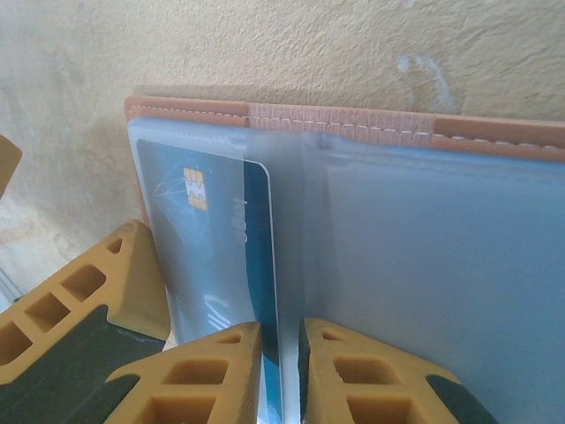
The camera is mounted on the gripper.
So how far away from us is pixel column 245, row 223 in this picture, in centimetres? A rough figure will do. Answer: Close to 9 cm.
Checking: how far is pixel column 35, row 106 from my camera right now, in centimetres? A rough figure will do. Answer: Around 18 cm.
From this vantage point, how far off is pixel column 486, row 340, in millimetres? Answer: It's about 65 mm away.
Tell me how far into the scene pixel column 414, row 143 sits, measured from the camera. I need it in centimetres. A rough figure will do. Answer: The camera is 7 cm from pixel column 414, row 143.
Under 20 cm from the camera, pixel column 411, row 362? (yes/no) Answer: yes
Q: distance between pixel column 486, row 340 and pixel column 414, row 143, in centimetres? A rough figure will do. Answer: Around 4 cm, point to point.
